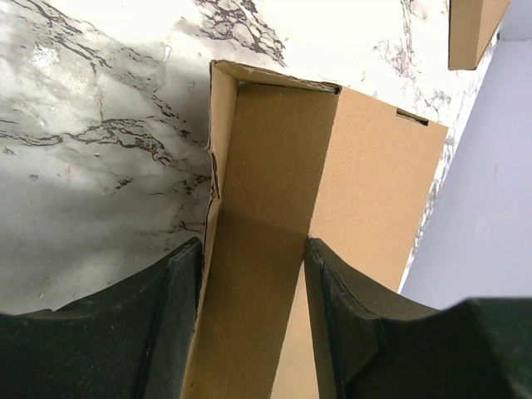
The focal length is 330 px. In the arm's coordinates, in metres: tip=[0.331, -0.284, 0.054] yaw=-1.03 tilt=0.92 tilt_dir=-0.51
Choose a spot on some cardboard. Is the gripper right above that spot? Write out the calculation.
Cardboard: pixel (475, 20)
Spot straight below the gripper: (210, 222)
Gap right in the picture: about 0.377 m
Gap up in the picture: about 0.104 m
Picture right, in the arm's axes = (cos(yaw), sin(yaw)) = (cos(-1.03), sin(-1.03)) = (0.515, -0.857)
Picture up, in the arm's axes = (-sin(yaw), cos(yaw)) = (0.857, 0.515)
Move = gap right * picture right + gap up * picture up = 0.377 * (0.515, -0.857) + 0.104 * (0.857, 0.515) = (0.283, -0.270) m
Goal = tip + move = (0.331, -0.284) + (0.283, -0.270) = (0.614, -0.554) m
Distance to move = sqrt(0.283^2 + (-0.270)^2) = 0.391 m
Lined up (within 0.02 m)? 0.391 >= 0.02, so no
